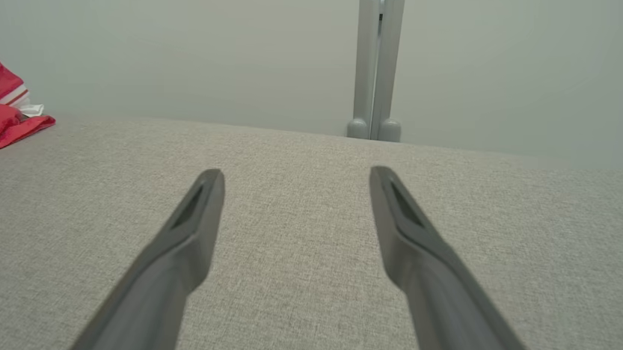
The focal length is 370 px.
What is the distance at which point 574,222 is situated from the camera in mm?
280

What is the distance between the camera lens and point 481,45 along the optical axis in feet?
1.97

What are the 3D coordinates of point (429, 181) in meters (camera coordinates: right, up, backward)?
(0.099, -0.005, -0.322)

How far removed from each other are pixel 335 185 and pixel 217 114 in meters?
0.51

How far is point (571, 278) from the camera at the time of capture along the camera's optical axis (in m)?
0.23

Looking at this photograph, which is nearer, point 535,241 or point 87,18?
point 535,241

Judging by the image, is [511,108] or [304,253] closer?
[304,253]

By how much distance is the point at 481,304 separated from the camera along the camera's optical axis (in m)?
0.07

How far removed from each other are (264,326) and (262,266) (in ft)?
0.13

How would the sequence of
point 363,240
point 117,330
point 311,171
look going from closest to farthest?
point 117,330 → point 363,240 → point 311,171

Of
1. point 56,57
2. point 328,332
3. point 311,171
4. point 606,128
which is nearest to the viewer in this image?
point 328,332

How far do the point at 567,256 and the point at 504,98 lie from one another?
18.00 inches

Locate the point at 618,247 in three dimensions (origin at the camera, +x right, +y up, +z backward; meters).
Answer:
(0.204, -0.048, -0.260)

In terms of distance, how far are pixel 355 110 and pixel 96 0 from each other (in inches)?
21.46

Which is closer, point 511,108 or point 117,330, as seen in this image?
point 117,330

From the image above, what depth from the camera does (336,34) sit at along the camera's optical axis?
624 mm

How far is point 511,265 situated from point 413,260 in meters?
0.19

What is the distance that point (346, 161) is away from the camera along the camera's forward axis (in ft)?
1.14

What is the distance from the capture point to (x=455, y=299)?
0.237ft

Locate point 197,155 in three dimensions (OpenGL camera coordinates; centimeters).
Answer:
(-11.0, 1.8, -34.6)

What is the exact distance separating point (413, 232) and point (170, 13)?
2.312 ft

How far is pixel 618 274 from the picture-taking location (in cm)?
24.0

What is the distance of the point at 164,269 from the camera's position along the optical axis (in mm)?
75
